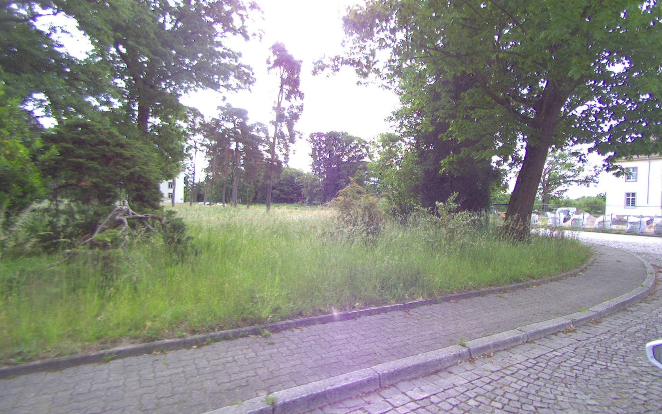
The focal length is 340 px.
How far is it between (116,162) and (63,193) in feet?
4.49

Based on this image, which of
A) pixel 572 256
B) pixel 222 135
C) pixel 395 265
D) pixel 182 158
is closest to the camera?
pixel 395 265

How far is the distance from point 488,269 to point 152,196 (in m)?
9.32

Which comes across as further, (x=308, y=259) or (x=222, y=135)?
(x=222, y=135)

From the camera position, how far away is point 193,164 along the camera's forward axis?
225 ft

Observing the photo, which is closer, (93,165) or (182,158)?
(93,165)

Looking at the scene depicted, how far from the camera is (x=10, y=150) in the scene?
22.9 ft

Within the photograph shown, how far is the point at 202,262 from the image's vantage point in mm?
6292

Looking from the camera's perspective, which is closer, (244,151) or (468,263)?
(468,263)

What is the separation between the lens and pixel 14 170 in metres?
6.95

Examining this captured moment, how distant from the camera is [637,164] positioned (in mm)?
51746

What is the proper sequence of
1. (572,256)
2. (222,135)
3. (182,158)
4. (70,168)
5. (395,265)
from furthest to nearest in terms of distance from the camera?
(222,135)
(182,158)
(572,256)
(70,168)
(395,265)

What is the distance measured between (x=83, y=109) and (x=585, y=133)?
16.0 meters

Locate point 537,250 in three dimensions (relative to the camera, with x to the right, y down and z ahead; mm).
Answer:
(5166, 1010, 8602)

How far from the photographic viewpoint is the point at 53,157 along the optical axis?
8.44 metres

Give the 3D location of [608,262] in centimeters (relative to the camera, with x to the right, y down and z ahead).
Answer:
(730, 134, 901)

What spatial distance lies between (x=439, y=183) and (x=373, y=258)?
11.6m

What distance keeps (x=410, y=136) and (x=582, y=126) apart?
40.9 ft

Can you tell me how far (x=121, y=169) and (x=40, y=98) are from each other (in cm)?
472

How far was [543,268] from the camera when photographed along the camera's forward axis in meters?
7.48

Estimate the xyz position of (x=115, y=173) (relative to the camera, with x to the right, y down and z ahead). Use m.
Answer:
(-5.75, -0.92, 8.96)

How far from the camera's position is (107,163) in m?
9.11

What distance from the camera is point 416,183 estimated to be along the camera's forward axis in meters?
17.0
